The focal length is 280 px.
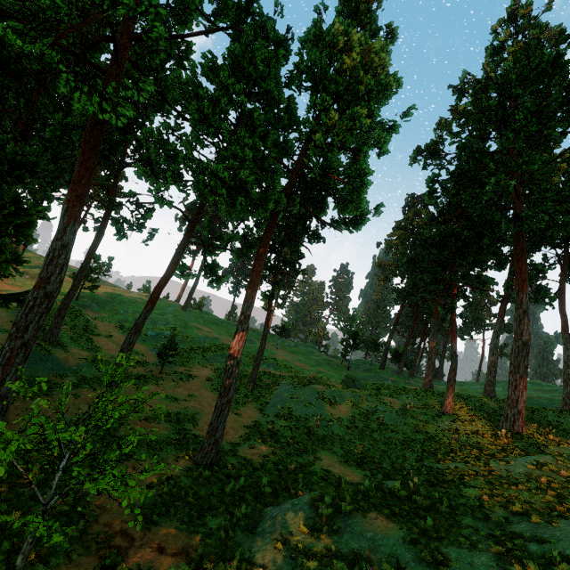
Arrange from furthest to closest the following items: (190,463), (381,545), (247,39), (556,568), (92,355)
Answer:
1. (92,355)
2. (247,39)
3. (190,463)
4. (381,545)
5. (556,568)

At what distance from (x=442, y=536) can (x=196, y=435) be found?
39.8 feet

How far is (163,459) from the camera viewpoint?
1281 centimetres

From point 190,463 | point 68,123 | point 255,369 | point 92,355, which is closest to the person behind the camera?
point 190,463

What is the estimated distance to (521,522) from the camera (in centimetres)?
911

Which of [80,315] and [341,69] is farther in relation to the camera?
[80,315]

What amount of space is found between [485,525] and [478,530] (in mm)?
727

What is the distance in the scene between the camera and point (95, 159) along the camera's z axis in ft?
40.5

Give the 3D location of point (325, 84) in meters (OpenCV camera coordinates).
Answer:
(2.30, -11.39, 16.16)

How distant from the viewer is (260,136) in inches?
612

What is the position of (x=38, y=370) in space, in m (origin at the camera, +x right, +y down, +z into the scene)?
(-14.65, 5.06, 16.95)

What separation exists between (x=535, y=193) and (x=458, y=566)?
3511 cm

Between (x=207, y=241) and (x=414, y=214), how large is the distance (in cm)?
4779

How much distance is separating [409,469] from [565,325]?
26967 millimetres

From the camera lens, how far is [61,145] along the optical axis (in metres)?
17.9

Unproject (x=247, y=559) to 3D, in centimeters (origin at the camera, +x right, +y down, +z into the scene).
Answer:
(-106, 766, 795)

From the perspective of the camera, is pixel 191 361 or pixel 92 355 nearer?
pixel 92 355

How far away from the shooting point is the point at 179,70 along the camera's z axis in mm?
11930

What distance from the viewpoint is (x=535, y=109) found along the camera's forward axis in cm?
2375

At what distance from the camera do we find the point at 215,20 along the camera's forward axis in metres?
18.7

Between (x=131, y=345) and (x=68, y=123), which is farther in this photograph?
(x=68, y=123)

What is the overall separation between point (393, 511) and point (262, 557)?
4.70 meters

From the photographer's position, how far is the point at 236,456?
1363 cm
